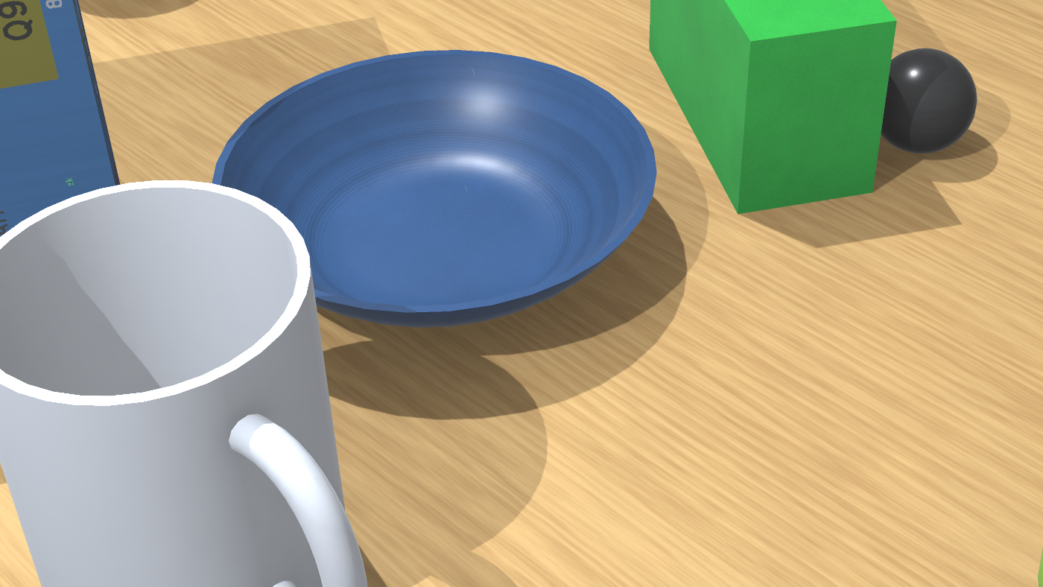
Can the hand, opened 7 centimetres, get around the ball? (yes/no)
yes

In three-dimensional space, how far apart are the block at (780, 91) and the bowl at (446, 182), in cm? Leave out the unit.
12.1

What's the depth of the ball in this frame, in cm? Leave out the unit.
55.9

